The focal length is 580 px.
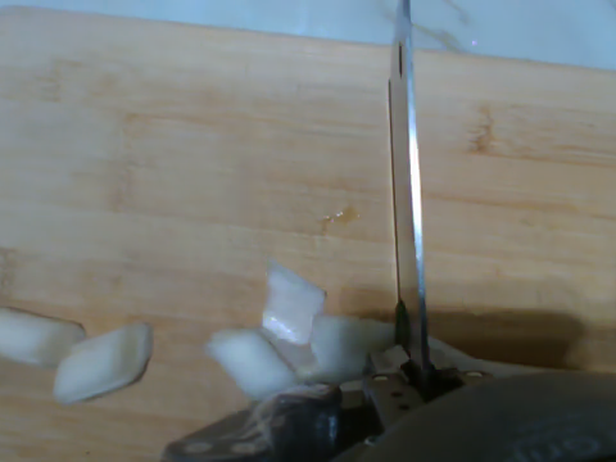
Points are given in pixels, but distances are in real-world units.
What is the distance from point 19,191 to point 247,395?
12.2cm

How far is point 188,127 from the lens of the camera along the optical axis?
23.1 centimetres

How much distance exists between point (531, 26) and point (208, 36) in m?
0.134

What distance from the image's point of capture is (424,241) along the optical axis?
0.229m

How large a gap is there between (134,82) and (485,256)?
0.155m

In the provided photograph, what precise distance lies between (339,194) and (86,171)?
10.1 centimetres

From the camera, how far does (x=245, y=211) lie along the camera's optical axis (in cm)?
23.1

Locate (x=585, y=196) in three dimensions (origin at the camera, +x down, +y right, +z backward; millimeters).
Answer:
(-13, 108, -226)

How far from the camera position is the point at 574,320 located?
0.228 m

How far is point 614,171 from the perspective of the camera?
226 mm

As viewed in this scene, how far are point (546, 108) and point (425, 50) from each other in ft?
0.173

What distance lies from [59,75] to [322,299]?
0.451 ft

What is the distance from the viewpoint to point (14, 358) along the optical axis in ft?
0.734

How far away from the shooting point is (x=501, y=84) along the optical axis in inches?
8.93

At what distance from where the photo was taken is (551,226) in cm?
22.7

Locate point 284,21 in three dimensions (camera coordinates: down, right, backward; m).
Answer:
(-0.089, -0.010, -0.249)

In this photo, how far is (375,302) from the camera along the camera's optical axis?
9.05 inches

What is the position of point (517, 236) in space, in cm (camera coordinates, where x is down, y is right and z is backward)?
(0.2, 8.2, -22.8)
